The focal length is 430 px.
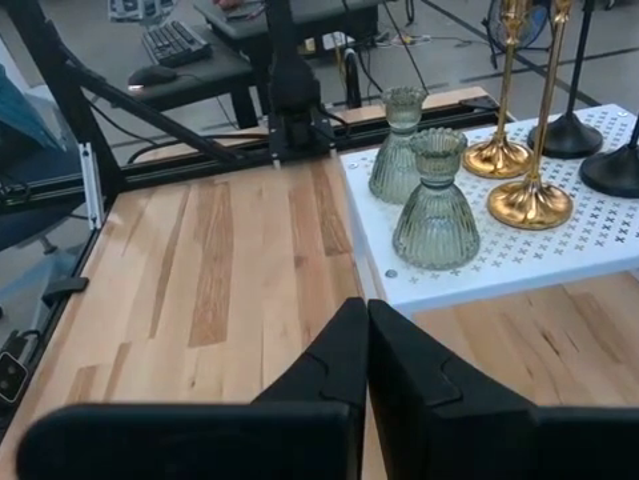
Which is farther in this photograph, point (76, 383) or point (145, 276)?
point (145, 276)

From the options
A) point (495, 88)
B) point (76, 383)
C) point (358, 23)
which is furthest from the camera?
point (495, 88)

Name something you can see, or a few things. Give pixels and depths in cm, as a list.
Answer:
- stand (525,260): 32.3 cm

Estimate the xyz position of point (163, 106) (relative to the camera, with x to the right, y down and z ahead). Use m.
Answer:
(-0.384, -0.329, 1.074)

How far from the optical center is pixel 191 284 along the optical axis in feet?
1.939

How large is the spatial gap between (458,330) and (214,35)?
3.891ft

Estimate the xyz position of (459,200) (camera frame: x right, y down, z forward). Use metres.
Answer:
(0.104, -0.029, 0.318)

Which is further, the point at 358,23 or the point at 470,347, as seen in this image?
the point at 358,23

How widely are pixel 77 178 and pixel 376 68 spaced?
3.161 meters

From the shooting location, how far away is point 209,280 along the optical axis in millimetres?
593

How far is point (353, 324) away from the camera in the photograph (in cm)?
8.7

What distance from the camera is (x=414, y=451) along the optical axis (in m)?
0.067

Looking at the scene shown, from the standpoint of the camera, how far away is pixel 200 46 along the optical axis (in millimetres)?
1204

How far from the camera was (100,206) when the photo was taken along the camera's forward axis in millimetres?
755

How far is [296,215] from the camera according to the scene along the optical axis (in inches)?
26.85

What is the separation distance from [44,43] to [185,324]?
486 mm

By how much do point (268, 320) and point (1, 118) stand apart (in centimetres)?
171.0

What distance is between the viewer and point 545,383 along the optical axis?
0.406m
